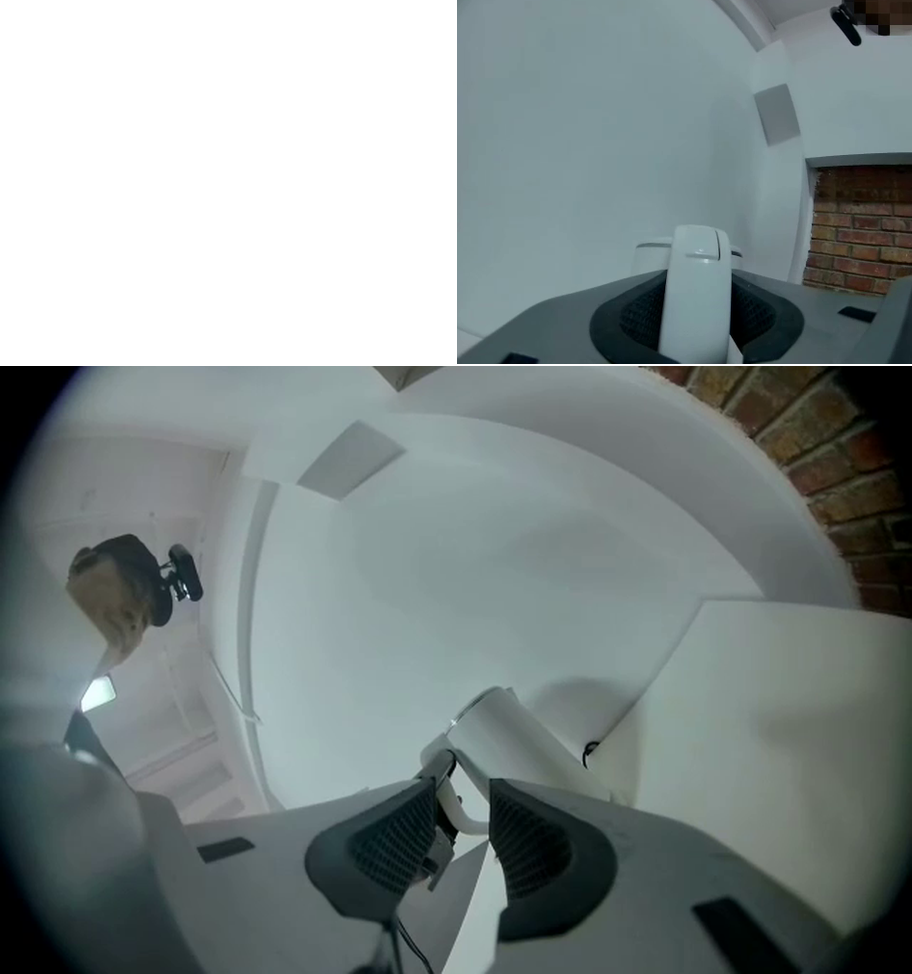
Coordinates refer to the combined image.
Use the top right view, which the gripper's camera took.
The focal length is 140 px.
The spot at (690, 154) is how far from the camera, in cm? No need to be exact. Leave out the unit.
30
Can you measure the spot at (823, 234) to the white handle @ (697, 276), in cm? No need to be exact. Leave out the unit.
63
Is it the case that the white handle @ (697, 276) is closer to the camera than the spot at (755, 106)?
Yes
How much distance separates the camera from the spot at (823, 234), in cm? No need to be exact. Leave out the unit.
39
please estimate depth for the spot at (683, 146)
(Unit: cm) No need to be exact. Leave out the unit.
29
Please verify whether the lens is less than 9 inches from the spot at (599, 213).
Yes
